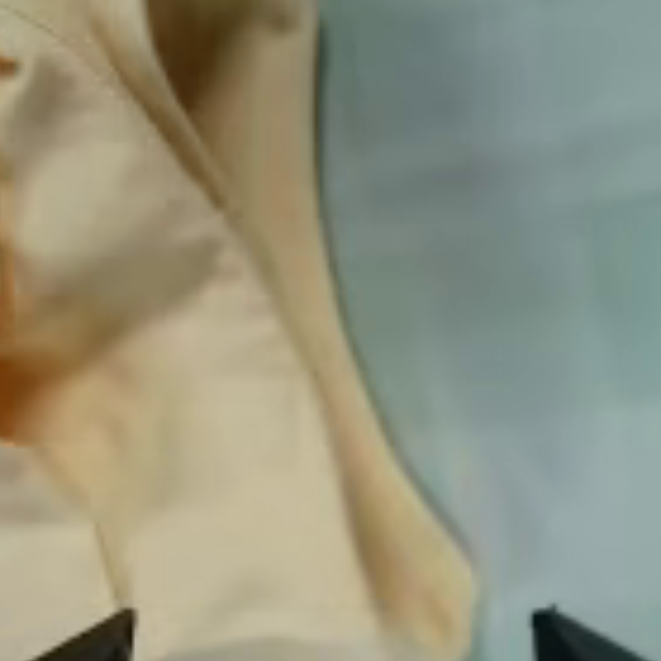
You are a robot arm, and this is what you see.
Less than 43 centimeters between the lens and the surface at (630,558)? -> Yes
Is the surface at (92,492) nearer to the camera than the surface at (630,35), or the other way round? -> The surface at (630,35)
So is the surface at (401,363) further from the camera than 38 centimeters, would you say? -> No
